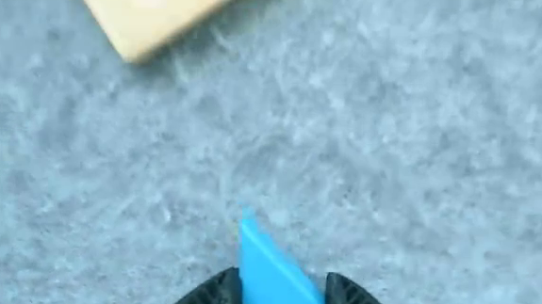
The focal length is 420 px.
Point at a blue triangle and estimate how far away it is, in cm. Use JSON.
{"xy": [284, 302], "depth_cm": 12.0}
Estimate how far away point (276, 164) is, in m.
0.118
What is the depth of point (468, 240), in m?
0.122
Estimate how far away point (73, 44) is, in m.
0.111
